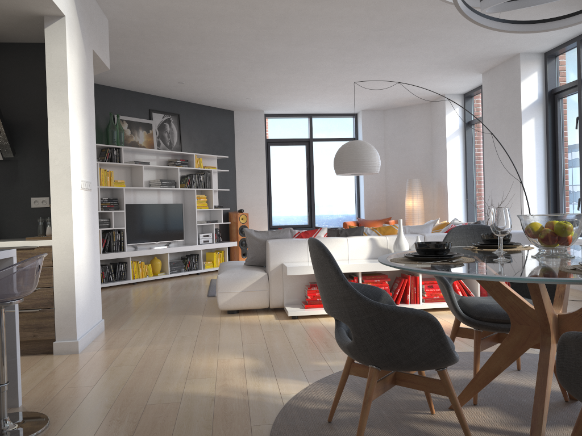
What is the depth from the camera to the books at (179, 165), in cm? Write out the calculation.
Edges: (167, 164), (188, 165)
Real size parallel to the image plane ~ 34.8 cm
Size in pixels = sqrt((188 - 167)**2 + (165 - 164)**2) = 21 px
Focal length ~ 500 px
Depth = focal length * real size / size in pixels = 500 * 34.8 / 21 = 828.6 cm
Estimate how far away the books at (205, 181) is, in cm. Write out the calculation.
Edges: (206, 171), (206, 188)
Real size parallel to the image plane ~ 30.3 cm
Size in pixels = 188 - 171 = 17 px
Depth = focal length * real size / size in pixels = 500 * 30.3 / 17 = 891.2 cm
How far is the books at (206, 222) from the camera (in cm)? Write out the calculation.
Edges: (196, 222), (218, 221)
Real size parallel to the image plane ~ 38.0 cm
Size in pixels = sqrt((218 - 196)**2 + (222 - 221)**2) = 22 px
Depth = focal length * real size / size in pixels = 500 * 38.0 / 22 = 863.6 cm
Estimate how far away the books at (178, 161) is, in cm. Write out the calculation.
Edges: (168, 161), (188, 161)
Real size parallel to the image plane ~ 32.5 cm
Size in pixels = 188 - 168 = 20 px
Depth = focal length * real size / size in pixels = 500 * 32.5 / 20 = 812.5 cm
